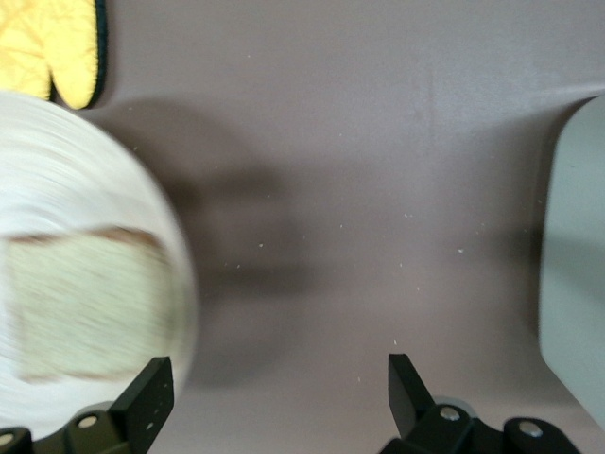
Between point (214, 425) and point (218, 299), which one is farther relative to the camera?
point (214, 425)

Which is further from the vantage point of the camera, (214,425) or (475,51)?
(214,425)

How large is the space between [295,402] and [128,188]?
27.4 centimetres

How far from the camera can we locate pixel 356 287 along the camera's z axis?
13.91 inches

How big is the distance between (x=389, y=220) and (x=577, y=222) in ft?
0.46

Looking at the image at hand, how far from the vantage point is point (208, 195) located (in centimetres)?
35.4

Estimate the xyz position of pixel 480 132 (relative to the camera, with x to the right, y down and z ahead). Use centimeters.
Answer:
(14.9, -8.1, 30.9)

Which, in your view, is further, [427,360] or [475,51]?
[427,360]

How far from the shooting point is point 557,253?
10.97 inches

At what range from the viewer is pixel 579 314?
0.826 ft

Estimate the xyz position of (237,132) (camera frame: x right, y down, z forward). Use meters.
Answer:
(-0.062, -0.088, 0.338)

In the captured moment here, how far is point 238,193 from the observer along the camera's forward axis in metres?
0.35

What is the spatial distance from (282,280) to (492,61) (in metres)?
0.27

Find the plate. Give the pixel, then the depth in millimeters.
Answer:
(95,180), 297 millimeters

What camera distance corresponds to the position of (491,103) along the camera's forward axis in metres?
0.30

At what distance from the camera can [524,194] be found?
1.032ft

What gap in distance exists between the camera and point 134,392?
121 millimetres

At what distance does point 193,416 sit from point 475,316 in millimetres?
324
